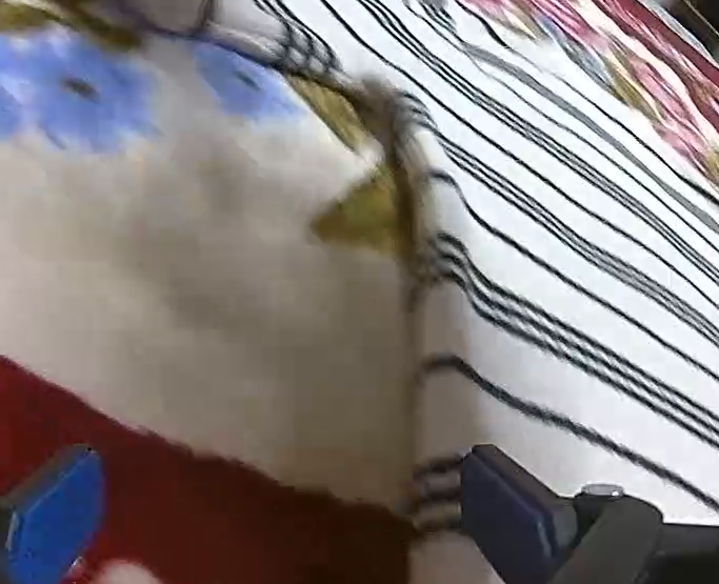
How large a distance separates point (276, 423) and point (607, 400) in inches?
5.75

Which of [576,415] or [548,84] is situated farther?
[548,84]

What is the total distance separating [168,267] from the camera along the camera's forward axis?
0.213 metres

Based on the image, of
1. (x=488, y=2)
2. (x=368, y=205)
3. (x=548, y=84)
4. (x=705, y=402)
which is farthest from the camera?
(x=488, y=2)

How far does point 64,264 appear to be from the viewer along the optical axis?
19.1 cm

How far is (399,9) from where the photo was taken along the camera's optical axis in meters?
0.432

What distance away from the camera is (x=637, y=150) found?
562mm

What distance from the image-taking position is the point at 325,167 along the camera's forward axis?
0.294 m

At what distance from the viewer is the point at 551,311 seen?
30.5cm

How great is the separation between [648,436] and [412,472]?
0.123 meters

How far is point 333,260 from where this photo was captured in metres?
0.258

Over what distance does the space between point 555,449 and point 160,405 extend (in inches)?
5.21

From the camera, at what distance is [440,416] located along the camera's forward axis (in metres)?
0.221

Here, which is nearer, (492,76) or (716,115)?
(492,76)

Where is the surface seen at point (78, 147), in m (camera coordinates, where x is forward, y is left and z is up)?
(0.221, 0.084, 0.043)

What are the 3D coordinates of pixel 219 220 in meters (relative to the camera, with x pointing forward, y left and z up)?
(0.238, 0.043, 0.022)

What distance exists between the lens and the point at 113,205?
214mm

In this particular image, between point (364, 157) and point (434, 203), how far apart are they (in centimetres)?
4.5

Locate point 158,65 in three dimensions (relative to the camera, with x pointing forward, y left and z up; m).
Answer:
(0.273, 0.073, 0.083)

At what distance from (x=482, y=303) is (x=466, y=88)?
0.183 metres

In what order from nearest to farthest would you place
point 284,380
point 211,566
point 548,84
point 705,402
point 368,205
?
point 211,566 → point 284,380 → point 368,205 → point 705,402 → point 548,84

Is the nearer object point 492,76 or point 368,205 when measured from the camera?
point 368,205

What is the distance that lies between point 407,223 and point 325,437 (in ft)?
0.382
